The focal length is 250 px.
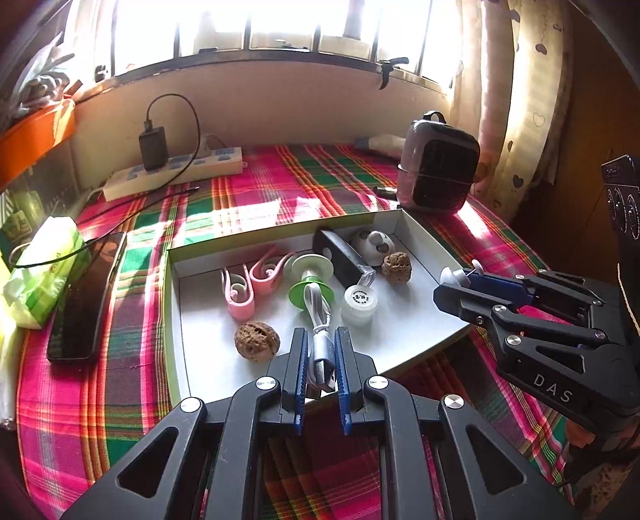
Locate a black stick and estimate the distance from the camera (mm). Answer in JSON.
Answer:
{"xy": [340, 256], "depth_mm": 206}

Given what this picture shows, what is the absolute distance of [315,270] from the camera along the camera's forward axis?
192mm

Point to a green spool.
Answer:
(312,280)

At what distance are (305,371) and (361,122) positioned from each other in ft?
1.85

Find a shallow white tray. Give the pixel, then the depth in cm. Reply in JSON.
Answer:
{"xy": [416, 240], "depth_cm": 24.8}

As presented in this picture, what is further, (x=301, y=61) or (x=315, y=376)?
(x=301, y=61)

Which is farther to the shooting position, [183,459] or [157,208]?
[157,208]

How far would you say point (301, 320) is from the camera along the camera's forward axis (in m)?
0.19

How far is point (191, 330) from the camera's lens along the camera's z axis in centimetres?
16.5

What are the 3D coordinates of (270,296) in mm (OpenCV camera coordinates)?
(-40, 20, 197)

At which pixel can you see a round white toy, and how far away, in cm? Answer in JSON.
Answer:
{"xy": [374, 246], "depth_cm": 23.1}

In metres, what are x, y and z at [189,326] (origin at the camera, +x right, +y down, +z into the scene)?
(-0.100, 0.042, 0.167)

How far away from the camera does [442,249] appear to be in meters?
0.22

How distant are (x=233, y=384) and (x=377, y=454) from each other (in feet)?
0.34

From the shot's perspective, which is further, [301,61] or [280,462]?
[301,61]

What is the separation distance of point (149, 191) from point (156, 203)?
0.06 metres

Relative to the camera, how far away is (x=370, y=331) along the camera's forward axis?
0.19 metres

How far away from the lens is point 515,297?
121mm

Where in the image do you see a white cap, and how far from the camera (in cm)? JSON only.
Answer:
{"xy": [360, 302], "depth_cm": 18.1}

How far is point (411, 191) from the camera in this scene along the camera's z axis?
300 mm

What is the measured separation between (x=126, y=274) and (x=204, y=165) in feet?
0.71

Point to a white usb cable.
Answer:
[320,332]

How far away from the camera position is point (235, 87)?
1.160 ft
